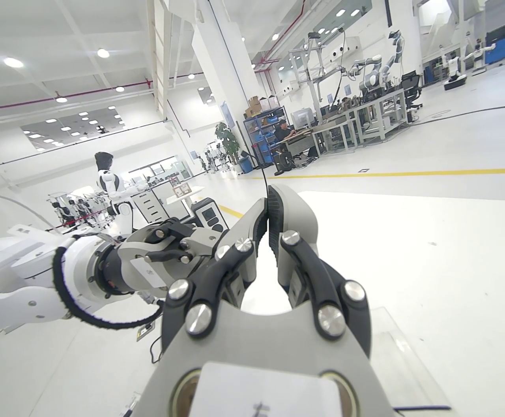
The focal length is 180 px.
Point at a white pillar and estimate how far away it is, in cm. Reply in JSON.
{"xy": [219, 49], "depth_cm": 416.6}
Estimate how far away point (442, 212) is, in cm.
37.9
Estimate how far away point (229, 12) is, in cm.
452.5
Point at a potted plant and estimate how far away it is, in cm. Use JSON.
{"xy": [223, 132], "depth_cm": 534.6}
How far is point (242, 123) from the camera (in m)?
4.604
